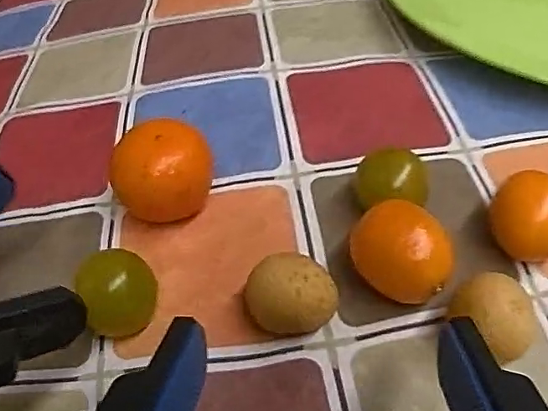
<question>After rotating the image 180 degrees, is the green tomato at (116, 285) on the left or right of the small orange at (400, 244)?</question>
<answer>right</answer>
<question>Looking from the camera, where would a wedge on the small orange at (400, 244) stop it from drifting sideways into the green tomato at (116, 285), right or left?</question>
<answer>left</answer>
